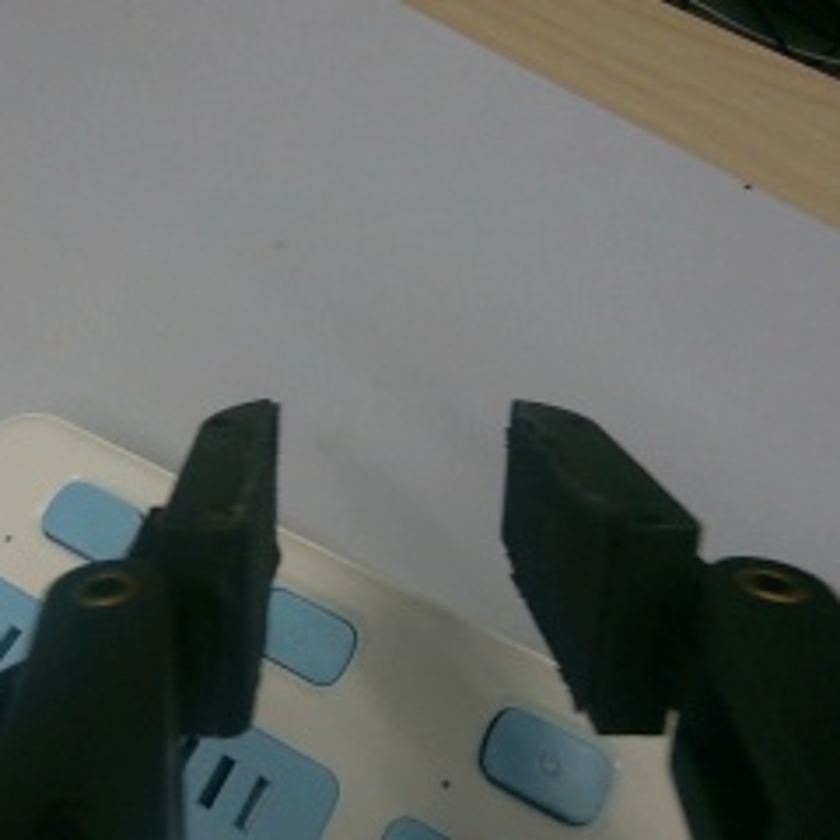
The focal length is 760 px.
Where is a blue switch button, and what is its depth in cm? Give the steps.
Pixel: (544, 768)
Edge pixels: (489, 734), (602, 797)
Apparent span = sqrt((602 - 489)^2 + (797 - 734)^2) = 129 px
Real span ≈ 1.8 cm
Depth = focal length * real span / apparent span = 760 * 1.8 / 129 = 10.6 cm
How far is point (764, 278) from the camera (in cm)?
20.0
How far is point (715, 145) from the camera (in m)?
0.238
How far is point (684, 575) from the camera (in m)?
0.075
